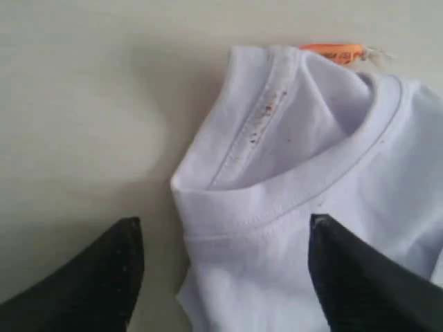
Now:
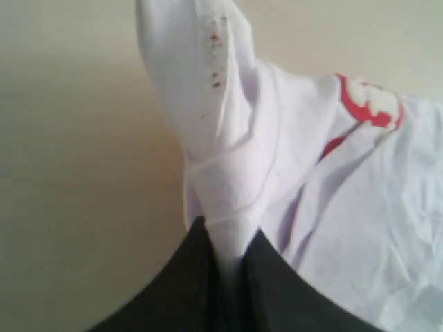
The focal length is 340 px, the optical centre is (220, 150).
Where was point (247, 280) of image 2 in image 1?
on the gripper
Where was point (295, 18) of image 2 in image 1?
out of view
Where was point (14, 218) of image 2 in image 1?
hidden
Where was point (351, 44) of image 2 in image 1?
out of view
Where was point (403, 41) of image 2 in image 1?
out of view
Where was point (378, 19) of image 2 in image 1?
out of view
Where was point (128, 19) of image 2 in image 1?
out of view
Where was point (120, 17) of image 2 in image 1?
out of view
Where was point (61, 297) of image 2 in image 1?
out of view
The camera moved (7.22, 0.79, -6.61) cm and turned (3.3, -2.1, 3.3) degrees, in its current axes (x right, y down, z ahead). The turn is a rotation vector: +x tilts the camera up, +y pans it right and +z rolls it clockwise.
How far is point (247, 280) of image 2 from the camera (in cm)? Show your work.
Match in image 1: it moves with the camera, so can't triangulate
Estimated depth ~ 7.8 cm
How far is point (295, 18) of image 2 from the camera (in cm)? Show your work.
Match in image 1: out of view, so can't triangulate
Estimated depth ~ 28.2 cm
